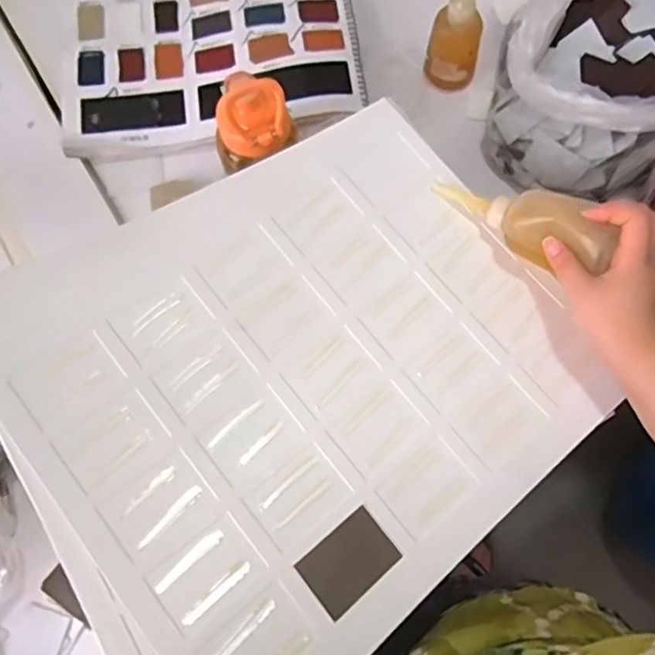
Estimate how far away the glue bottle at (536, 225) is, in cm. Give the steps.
Endpoints: (435, 193), (620, 233)
Actual size ~ 16.4 cm
Size in the image = sqrt((620 - 435)**2 + (233 - 193)**2) = 189 px
Focal length ~ 610 px
Depth = focal length * actual size / size in the image = 610 * 16.4 / 189 = 52.9 cm
